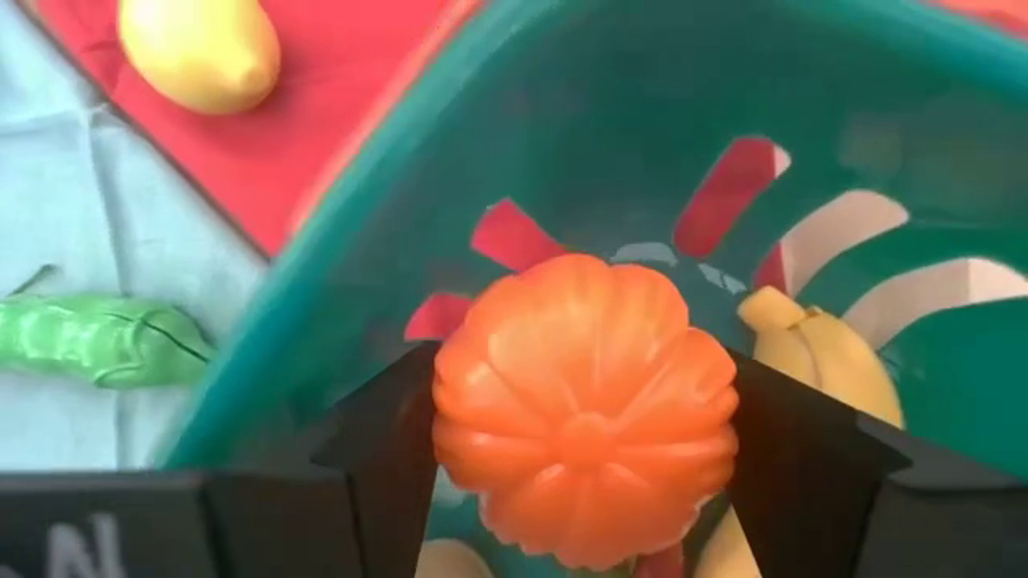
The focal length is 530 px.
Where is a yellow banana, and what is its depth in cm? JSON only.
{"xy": [819, 362], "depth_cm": 12.8}
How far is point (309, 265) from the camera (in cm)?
7.8
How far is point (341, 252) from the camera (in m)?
0.082
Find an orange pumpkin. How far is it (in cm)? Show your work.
Pixel: (585, 408)
Opposite edges: (437, 411), (734, 411)
Span in pixels = 734 − 437 = 297 px
Actual span ≈ 4.8 cm
Depth = focal length × actual span ÷ span in pixels = 530 × 4.8 ÷ 297 = 8.6 cm
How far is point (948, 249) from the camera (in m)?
0.124
